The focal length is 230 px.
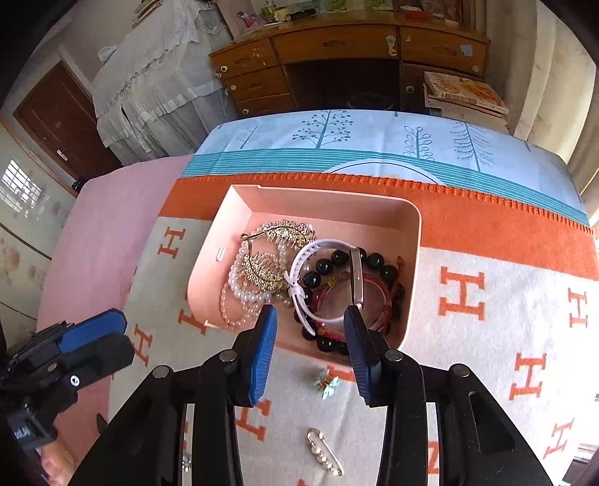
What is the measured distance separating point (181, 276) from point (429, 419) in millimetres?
302

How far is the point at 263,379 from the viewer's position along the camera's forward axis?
3.23 inches

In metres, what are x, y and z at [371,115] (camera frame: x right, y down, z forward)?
(0.092, -0.212, 0.287)

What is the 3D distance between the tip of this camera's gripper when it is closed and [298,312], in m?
0.035

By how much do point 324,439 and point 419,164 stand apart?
29.9 centimetres

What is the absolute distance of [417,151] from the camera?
0.240 meters

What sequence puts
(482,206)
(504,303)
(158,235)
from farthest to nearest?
(158,235)
(482,206)
(504,303)

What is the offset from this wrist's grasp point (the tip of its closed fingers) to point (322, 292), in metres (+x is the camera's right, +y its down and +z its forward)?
(0.009, -0.007, 0.060)

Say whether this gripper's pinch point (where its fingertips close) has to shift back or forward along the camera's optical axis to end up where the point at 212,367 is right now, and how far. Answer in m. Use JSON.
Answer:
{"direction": "back", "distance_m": 0.056}

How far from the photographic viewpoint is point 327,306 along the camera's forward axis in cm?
19.0

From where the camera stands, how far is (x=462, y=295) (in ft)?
0.547

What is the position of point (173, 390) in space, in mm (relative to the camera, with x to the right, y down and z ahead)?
(-49, 48, 61)

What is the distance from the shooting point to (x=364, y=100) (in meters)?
0.983

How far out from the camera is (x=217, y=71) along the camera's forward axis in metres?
0.788

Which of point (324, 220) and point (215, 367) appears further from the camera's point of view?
point (324, 220)

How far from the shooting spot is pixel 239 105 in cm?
100.5

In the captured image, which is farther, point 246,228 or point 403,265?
point 246,228

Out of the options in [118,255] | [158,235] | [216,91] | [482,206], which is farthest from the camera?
[216,91]

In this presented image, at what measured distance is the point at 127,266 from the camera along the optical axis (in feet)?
1.614

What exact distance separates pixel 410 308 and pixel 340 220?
11.5cm

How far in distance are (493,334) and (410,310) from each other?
10.3cm

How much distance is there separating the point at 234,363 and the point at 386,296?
0.405 ft

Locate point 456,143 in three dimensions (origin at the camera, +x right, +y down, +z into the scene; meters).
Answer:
(0.195, -0.152, 0.232)

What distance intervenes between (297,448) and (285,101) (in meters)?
1.227

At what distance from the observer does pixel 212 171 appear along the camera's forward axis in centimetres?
31.7

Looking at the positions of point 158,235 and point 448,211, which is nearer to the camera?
point 448,211

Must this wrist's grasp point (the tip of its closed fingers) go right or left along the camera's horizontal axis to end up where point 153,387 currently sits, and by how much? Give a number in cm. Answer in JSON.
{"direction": "left", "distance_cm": 5.6}
